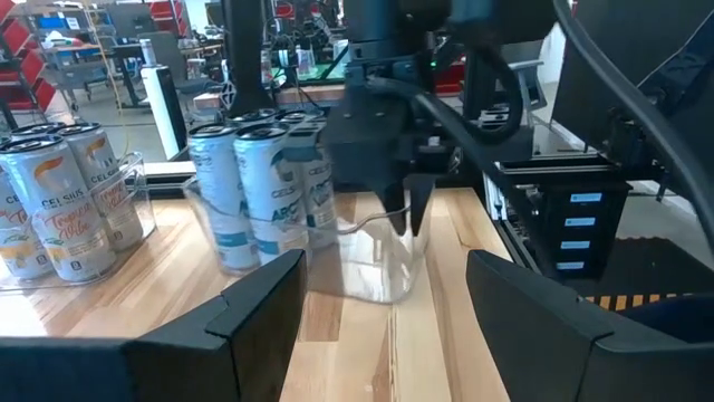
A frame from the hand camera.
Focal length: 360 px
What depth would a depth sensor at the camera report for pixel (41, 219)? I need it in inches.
14.7 inches
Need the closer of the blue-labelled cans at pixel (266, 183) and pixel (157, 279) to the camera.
the blue-labelled cans at pixel (266, 183)
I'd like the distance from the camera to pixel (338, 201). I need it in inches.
21.7 inches
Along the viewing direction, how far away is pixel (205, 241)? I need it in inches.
18.6 inches
